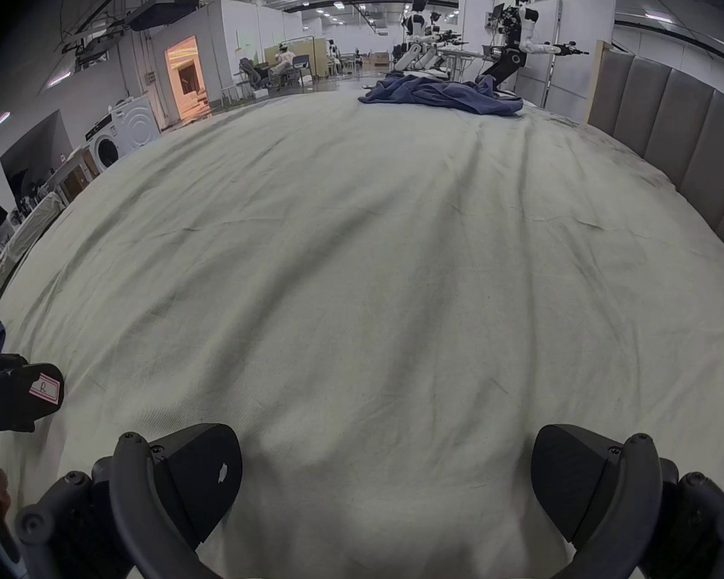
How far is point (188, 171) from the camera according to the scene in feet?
0.889

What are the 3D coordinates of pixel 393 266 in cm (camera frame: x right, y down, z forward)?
(1.6, -1.1, 12.8)

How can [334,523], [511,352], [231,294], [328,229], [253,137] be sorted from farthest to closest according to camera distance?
1. [253,137]
2. [328,229]
3. [231,294]
4. [511,352]
5. [334,523]

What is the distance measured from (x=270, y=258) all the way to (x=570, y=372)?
0.159 m

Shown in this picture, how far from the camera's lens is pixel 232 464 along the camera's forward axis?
66 millimetres

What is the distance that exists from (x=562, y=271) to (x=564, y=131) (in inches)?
21.25

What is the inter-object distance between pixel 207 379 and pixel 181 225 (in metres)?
0.149

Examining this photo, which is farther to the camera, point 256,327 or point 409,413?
point 256,327

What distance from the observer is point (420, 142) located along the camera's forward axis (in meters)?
0.253

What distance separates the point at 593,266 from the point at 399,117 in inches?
13.40

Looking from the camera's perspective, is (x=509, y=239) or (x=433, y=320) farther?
(x=509, y=239)

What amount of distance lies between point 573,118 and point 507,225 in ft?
9.911

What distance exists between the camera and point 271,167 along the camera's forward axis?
0.229 metres

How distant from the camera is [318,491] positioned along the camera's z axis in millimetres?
66

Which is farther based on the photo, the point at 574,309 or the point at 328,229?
the point at 328,229

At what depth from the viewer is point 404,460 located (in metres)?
0.072

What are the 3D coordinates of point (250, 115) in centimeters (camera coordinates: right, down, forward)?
(-26.6, -40.7, 49.0)

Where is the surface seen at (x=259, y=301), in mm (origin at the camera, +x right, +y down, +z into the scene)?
(-49, 5, 118)

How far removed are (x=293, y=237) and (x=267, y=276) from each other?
0.032 m

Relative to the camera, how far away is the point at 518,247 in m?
0.133

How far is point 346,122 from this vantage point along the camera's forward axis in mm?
328

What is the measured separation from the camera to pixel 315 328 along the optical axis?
10.7cm

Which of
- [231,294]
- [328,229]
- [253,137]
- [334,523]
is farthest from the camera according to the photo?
[253,137]
